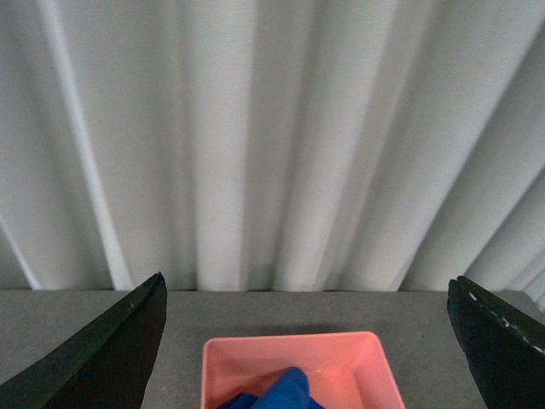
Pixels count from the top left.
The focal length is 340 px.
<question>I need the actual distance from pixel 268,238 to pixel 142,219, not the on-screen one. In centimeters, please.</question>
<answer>21.0</answer>
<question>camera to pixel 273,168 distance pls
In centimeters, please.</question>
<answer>50.2</answer>
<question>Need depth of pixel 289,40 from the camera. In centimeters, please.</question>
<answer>39.7</answer>
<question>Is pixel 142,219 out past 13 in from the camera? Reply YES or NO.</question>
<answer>YES</answer>
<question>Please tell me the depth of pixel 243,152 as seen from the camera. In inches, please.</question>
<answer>17.7</answer>
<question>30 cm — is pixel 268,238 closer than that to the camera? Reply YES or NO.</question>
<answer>NO</answer>
